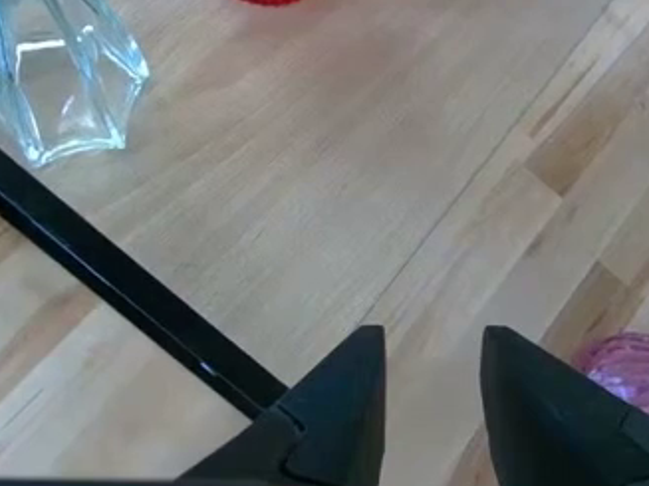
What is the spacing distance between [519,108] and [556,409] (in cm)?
24.1

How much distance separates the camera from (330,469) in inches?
2.39

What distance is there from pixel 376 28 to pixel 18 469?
0.298 meters

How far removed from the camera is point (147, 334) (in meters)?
0.387

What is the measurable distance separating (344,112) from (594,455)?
0.230m

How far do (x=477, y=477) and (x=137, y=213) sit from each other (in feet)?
0.864

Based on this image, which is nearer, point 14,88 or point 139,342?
point 14,88

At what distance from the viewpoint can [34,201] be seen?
222 millimetres

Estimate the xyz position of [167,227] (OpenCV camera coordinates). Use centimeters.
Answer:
(-6.0, -0.6, 25.6)

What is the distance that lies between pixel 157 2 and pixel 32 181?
4.02 inches

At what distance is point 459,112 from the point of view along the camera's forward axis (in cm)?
28.5

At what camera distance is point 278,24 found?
0.933 ft

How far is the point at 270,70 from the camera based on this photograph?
279 mm

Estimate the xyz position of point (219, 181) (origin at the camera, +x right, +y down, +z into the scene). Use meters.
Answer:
(-0.041, -0.025, 0.263)

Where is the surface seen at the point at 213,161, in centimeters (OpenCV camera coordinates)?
(-4.4, -3.3, 26.5)

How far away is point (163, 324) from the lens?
0.214m

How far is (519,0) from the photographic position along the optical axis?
0.999 feet

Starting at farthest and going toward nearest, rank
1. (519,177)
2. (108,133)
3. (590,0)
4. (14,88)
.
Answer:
(519,177) → (590,0) → (108,133) → (14,88)

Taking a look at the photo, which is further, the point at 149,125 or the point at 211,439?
the point at 211,439

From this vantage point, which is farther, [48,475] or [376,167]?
[48,475]

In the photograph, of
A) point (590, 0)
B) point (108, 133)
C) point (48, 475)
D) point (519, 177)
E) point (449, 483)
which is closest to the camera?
point (108, 133)

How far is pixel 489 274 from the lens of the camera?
0.422 meters

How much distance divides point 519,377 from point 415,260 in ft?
1.107
